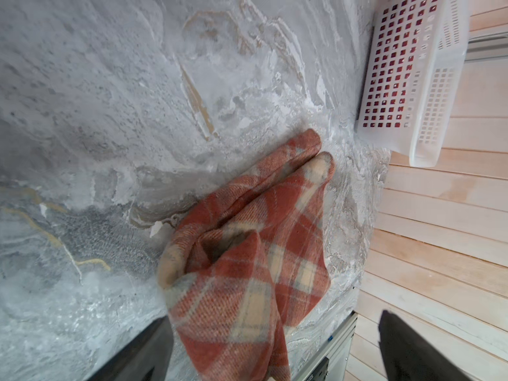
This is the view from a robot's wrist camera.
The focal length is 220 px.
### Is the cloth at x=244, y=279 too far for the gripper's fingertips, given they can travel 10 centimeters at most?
No

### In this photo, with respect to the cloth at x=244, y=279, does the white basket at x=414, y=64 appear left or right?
right

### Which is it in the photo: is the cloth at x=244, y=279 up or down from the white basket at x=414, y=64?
down

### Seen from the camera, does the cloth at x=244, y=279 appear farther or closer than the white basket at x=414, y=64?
closer

